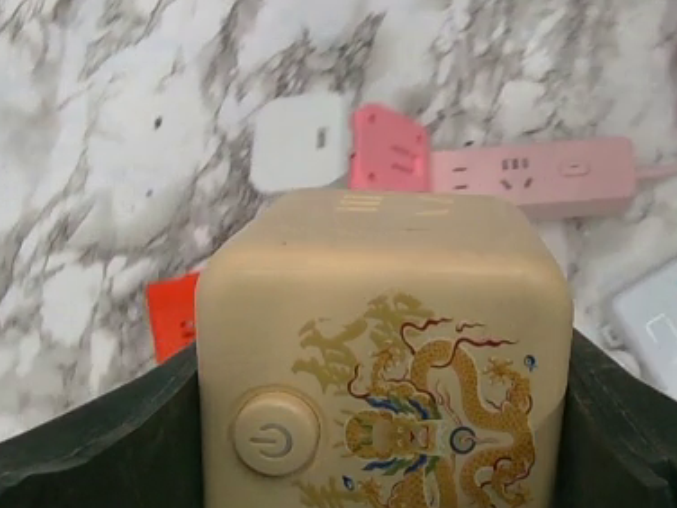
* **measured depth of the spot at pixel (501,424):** 4 inches.
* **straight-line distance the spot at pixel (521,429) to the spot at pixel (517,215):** 2 inches.
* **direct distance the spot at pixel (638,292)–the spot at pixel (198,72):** 13 inches.
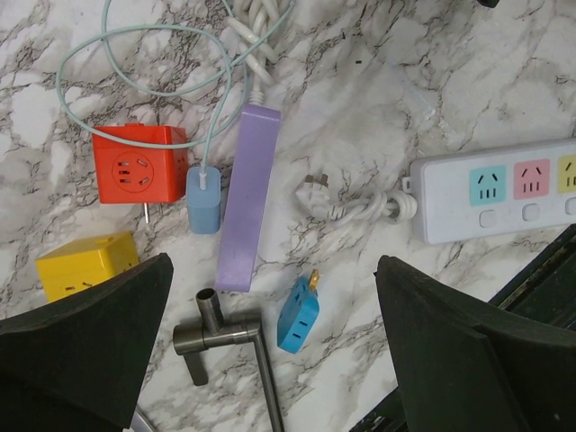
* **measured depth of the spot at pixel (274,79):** 12 inches.
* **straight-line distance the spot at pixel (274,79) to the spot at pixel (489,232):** 10 inches.
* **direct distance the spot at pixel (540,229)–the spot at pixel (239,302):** 13 inches.
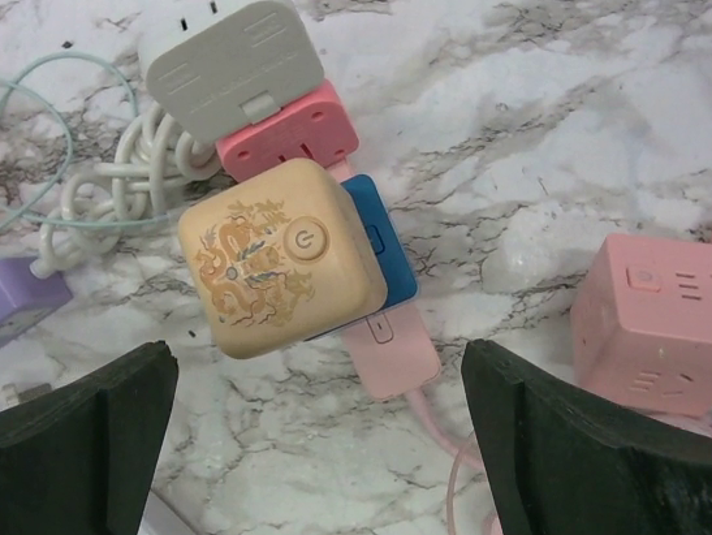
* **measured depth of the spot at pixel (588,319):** 10 inches.
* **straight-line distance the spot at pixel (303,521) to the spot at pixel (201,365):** 5 inches.
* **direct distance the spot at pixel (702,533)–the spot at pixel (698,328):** 7 inches.
